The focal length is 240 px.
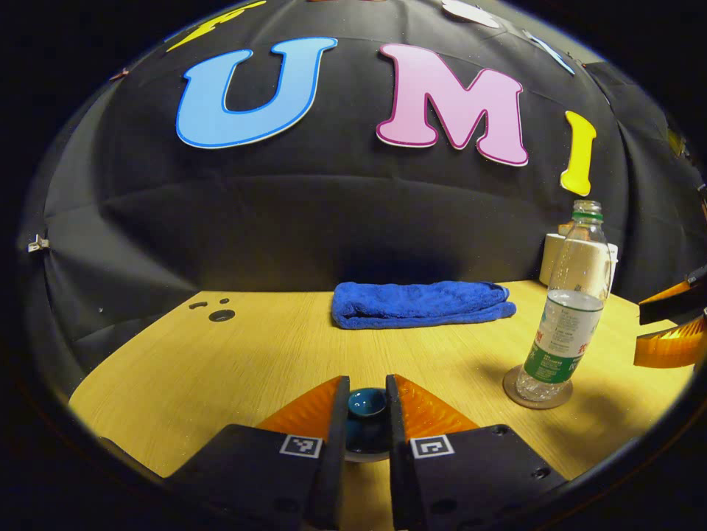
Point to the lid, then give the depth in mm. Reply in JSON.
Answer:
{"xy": [367, 405], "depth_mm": 106}

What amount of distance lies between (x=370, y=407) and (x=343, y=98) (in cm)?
46.8

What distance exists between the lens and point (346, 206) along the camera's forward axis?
409mm

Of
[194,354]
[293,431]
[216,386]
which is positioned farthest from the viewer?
[194,354]

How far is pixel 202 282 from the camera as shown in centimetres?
46.6

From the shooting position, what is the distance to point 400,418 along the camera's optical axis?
81 millimetres

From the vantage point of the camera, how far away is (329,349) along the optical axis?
0.304m

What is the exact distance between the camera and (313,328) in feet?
1.186

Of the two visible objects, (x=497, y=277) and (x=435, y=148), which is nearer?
(x=435, y=148)

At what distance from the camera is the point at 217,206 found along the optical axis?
15.19 inches

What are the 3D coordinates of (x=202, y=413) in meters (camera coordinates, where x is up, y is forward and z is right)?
(-0.169, 0.157, -0.158)

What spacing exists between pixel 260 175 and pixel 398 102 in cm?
28.6

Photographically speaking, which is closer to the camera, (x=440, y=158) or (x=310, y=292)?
(x=440, y=158)

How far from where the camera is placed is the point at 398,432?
7.0cm

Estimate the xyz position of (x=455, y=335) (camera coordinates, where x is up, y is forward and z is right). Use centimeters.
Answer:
(-12.2, 32.4, 15.7)

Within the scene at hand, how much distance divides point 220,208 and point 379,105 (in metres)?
0.361

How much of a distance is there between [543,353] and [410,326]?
0.222 meters

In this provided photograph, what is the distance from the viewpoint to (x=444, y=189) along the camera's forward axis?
1.308ft
